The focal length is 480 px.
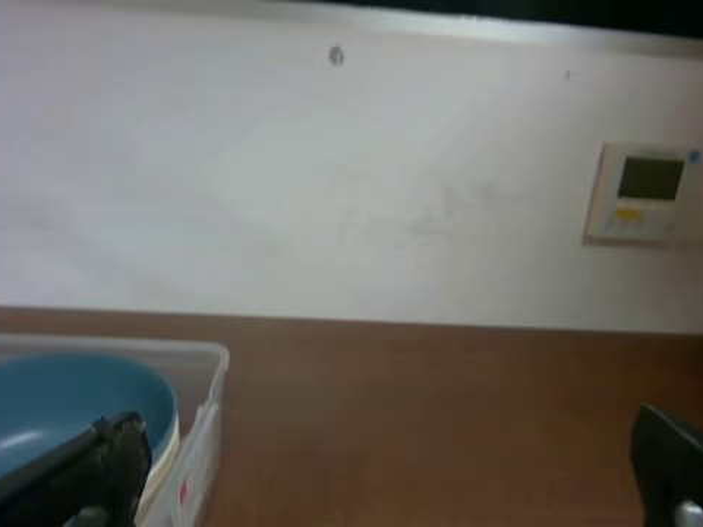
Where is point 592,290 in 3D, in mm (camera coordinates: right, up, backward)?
(336, -38, -642)

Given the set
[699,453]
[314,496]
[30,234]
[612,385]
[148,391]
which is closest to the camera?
[699,453]

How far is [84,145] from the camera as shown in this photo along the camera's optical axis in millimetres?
582

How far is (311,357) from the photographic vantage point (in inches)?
21.79

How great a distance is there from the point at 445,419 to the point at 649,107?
452 mm

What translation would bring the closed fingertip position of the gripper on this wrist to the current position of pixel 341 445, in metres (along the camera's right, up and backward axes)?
(-0.013, -0.124, -0.320)

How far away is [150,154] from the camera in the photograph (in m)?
0.586

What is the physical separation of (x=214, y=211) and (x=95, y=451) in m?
0.552

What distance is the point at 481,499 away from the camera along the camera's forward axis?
36.3 centimetres

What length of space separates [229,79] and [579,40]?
415 millimetres

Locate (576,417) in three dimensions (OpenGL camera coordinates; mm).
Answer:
(228, -156, -466)

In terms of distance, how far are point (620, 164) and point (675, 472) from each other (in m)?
0.593

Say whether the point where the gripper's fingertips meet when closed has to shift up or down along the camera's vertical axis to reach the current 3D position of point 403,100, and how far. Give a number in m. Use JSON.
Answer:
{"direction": "up", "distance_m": 0.230}

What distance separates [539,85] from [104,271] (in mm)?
595

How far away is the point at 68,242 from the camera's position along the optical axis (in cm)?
62.1

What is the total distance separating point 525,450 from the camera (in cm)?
41.8

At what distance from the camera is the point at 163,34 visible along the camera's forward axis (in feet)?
1.787

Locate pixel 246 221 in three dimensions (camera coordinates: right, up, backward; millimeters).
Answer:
(-131, 53, -612)

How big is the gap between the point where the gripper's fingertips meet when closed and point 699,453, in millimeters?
55

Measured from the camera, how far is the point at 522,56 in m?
0.546

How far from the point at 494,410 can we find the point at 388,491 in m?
0.159

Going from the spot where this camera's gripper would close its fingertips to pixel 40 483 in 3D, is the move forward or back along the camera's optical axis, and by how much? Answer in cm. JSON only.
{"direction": "back", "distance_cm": 2.5}

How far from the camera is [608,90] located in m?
0.555

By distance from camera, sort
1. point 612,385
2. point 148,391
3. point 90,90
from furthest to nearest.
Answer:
point 90,90 → point 612,385 → point 148,391

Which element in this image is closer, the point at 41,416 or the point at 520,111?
the point at 41,416

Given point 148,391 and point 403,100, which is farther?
point 403,100

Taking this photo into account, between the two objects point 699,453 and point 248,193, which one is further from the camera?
point 248,193
